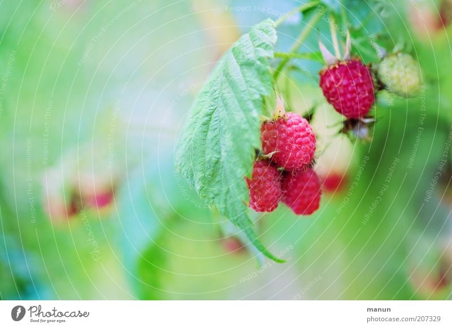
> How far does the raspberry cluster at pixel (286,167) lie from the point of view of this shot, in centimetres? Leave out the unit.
19.3
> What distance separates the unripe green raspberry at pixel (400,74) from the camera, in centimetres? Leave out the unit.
21.7
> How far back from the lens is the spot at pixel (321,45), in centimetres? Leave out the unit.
21.0
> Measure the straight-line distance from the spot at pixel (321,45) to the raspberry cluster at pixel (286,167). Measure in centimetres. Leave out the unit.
4.5
